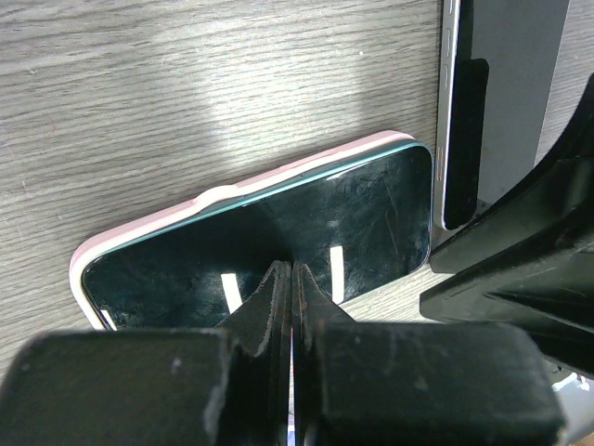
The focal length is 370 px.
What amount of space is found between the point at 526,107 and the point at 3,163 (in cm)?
22.8

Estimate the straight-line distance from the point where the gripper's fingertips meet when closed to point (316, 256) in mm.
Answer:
15

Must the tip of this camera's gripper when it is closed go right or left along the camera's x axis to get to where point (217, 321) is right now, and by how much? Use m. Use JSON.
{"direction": "left", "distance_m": 0.030}

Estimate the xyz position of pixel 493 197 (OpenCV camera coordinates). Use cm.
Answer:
(11.2, -1.6, 20.8)

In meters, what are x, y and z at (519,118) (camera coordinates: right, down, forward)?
(0.117, -0.056, 0.190)

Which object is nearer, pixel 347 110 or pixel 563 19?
pixel 347 110

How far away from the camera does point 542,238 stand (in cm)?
14.0

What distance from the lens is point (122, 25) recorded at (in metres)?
0.108

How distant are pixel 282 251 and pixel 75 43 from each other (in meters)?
0.097

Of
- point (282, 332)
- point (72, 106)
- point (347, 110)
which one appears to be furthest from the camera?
point (347, 110)

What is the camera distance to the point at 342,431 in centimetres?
2.9

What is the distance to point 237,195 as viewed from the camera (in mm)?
134

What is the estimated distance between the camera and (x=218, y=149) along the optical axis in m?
0.135

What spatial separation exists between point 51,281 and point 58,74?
7.0 centimetres

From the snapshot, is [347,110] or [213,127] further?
[347,110]

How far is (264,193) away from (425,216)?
3.23 inches

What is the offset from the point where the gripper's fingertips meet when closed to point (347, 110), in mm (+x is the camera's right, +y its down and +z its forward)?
(24, -66, 3)

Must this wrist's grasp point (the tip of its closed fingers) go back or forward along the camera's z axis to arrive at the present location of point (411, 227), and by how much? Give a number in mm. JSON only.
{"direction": "forward", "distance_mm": 23}

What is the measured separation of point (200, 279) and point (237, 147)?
2.04 inches

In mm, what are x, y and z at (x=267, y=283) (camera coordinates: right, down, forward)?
(-10, 19, 115)

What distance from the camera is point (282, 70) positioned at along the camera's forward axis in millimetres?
134

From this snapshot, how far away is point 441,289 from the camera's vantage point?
176 millimetres

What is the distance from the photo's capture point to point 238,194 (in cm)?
13.4

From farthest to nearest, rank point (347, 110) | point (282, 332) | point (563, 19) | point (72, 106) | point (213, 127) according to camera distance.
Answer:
point (563, 19)
point (347, 110)
point (213, 127)
point (72, 106)
point (282, 332)

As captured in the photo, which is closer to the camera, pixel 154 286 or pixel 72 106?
pixel 72 106

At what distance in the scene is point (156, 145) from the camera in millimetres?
125

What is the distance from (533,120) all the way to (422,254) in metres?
0.098
